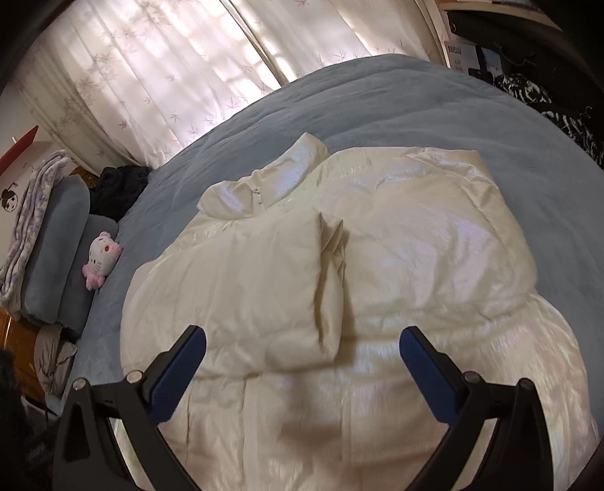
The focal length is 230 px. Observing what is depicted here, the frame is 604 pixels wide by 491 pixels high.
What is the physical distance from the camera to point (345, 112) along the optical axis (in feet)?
1.440

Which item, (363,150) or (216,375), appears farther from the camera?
(363,150)

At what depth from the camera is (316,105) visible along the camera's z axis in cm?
52.3

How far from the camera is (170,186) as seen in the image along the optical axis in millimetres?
718

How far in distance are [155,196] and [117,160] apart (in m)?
0.794

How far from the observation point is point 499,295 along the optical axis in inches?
4.98

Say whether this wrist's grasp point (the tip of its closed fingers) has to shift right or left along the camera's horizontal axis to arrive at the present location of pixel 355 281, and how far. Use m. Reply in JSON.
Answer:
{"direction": "right", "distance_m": 0.039}

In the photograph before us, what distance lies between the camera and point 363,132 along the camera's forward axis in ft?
1.204

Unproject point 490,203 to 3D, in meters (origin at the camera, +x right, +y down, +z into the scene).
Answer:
(0.173, -0.053, 0.158)

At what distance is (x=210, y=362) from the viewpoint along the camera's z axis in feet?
0.682

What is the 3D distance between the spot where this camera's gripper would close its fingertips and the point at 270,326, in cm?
4.6

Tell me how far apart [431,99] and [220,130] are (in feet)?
2.841

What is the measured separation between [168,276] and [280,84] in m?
1.136

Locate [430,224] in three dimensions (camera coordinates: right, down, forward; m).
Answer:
(0.102, -0.029, 0.165)

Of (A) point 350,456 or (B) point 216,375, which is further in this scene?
(B) point 216,375

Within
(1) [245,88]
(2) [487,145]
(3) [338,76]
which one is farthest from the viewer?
(1) [245,88]

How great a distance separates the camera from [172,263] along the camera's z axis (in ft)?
0.928

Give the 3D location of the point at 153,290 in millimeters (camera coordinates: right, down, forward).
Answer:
(-209, 41, 270)

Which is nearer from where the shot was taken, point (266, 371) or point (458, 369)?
point (458, 369)

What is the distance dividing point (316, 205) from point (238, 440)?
268mm

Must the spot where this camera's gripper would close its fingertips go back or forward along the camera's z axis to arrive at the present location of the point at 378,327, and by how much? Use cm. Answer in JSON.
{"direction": "forward", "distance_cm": 3.8}

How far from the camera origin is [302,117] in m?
0.514

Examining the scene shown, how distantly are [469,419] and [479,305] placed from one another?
123 mm

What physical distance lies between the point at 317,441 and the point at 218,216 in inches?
13.17

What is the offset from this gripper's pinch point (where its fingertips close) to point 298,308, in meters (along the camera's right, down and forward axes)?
(-0.005, -0.004, 0.028)

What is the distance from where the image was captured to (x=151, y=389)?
0.185 ft

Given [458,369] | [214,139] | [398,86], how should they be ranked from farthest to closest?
[214,139], [398,86], [458,369]
